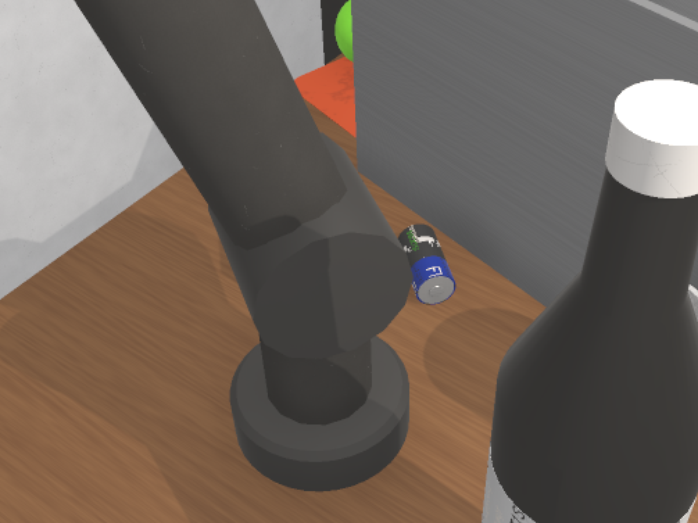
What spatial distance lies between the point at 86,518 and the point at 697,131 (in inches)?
15.50

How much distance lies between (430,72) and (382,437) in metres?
0.229

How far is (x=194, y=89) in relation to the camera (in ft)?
1.201

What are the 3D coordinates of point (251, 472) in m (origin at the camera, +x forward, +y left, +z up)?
(0.544, 0.054, -0.116)

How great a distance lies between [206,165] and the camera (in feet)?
1.305

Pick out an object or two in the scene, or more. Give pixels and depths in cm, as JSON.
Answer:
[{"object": "bottle", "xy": [608, 397], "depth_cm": 30.3}, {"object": "battery", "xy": [428, 264], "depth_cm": 62.3}]

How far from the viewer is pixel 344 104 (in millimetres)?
799

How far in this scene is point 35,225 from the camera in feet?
2.869

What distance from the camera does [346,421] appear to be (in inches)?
20.61

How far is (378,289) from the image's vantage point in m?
0.450

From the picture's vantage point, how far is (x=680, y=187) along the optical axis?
260mm

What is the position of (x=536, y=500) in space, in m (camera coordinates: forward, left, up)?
(0.336, -0.064, -0.081)

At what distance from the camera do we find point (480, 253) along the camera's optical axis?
0.657m
